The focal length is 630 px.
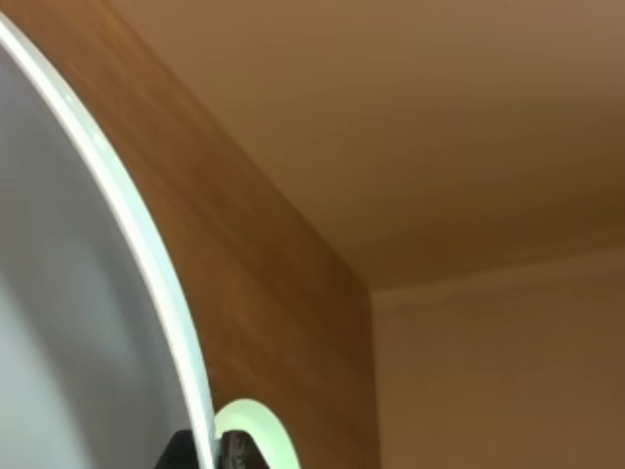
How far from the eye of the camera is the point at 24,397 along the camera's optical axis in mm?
113

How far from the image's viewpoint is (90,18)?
46.5cm

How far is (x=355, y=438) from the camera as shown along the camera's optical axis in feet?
2.498

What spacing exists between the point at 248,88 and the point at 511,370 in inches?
18.84

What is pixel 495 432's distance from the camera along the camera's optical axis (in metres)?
0.787

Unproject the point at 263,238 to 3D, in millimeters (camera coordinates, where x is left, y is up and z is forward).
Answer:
(53, -4, 660)

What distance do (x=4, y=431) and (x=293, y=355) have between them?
0.552 m

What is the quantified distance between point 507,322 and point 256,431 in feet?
1.395

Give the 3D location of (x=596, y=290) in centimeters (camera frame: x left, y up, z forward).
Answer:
(-33.0, -6.6, 80.7)

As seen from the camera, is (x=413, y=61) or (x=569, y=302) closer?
(x=413, y=61)

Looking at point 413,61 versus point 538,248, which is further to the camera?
point 538,248

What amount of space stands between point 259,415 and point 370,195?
303 millimetres

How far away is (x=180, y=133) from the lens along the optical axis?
551 millimetres

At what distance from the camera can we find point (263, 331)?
0.609 metres

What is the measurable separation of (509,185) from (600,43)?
7.93 inches

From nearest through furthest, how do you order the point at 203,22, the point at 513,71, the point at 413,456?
1. the point at 203,22
2. the point at 513,71
3. the point at 413,456

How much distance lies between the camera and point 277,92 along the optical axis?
59.2 centimetres

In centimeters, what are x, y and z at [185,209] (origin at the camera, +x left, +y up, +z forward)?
(10.9, 2.2, 53.2)

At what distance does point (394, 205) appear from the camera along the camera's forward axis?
758 mm

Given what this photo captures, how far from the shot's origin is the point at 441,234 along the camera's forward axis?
815 millimetres

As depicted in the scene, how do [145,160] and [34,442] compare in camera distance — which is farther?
[145,160]

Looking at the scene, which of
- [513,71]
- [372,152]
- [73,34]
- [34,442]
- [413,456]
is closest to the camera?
[34,442]

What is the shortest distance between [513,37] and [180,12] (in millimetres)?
275
